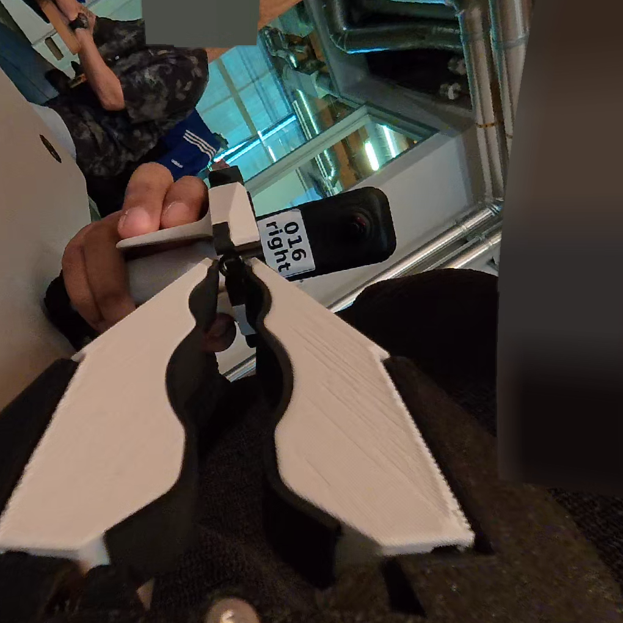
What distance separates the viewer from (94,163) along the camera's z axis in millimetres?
1814

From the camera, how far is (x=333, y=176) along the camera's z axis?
4.425m

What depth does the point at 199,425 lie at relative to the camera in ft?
1.111

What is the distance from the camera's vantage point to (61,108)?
5.613ft

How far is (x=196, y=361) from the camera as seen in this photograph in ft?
0.328

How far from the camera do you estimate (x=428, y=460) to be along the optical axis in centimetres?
7.9

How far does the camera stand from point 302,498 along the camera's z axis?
70 mm

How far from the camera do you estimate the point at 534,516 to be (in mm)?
73

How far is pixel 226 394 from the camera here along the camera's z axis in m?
0.367
